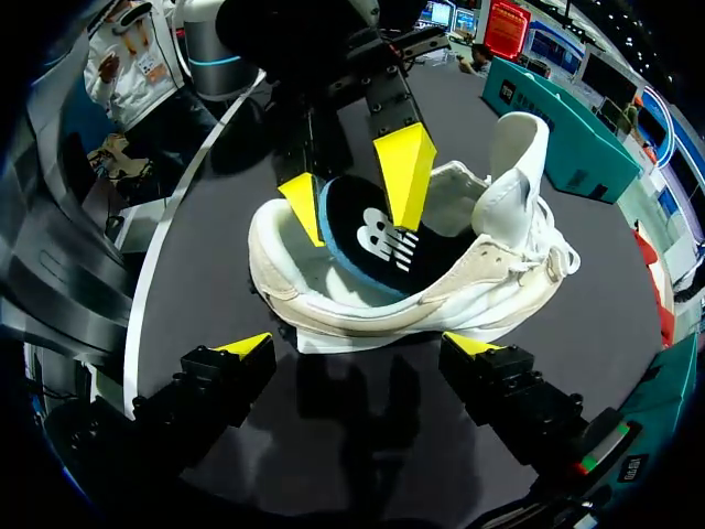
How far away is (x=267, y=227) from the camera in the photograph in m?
0.096

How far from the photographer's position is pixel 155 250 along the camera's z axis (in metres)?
0.234

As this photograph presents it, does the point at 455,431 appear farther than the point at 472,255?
Yes

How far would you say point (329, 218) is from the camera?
10.0 cm

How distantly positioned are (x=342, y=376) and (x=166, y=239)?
0.280 meters

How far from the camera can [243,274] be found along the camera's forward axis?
0.216 metres

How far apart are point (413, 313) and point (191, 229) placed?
282 mm

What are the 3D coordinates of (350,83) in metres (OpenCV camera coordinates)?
(-0.002, -0.094, 0.104)

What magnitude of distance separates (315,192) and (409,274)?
61 mm

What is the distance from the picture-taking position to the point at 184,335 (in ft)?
0.597

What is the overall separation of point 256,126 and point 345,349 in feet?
1.336

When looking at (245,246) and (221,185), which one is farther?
(221,185)

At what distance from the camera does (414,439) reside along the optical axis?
0.142 m

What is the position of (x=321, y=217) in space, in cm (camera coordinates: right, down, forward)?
(-1.5, -1.6, 9.9)

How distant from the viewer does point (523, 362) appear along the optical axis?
6.1 cm

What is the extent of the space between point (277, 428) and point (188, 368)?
0.135 metres

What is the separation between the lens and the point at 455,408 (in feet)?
0.504

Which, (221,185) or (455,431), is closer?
(455,431)

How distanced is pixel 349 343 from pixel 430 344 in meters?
0.071

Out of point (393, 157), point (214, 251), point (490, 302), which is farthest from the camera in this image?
point (214, 251)

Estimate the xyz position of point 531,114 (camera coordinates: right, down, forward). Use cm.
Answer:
(35.7, -28.4, 30.5)

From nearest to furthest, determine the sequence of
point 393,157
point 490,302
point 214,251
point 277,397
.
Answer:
point 393,157
point 490,302
point 277,397
point 214,251

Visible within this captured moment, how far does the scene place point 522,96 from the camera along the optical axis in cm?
31.0
